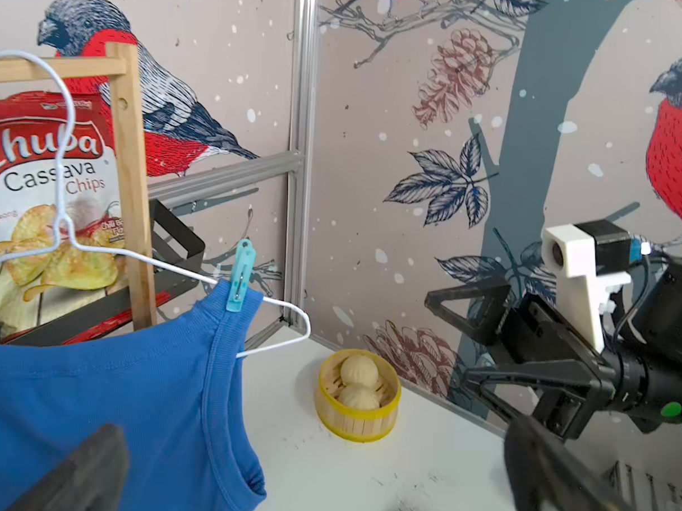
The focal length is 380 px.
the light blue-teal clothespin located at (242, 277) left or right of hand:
Left
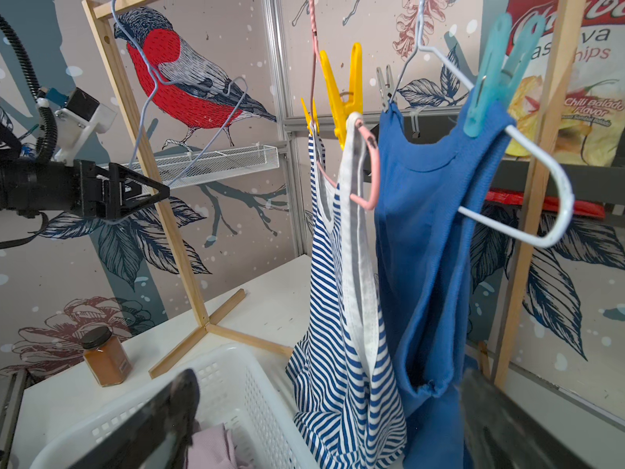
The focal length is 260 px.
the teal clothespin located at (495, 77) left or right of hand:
Right
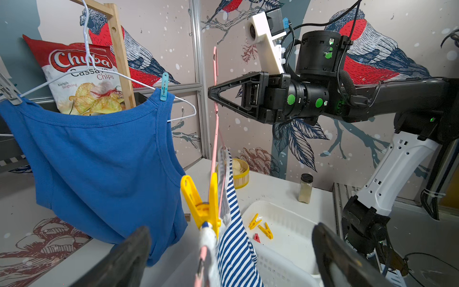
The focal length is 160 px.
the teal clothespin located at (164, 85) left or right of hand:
Left
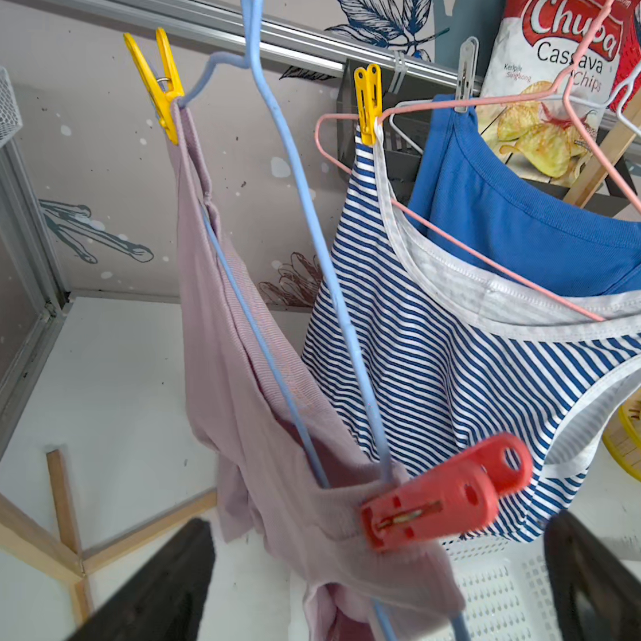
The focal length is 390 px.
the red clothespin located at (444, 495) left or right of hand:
Right
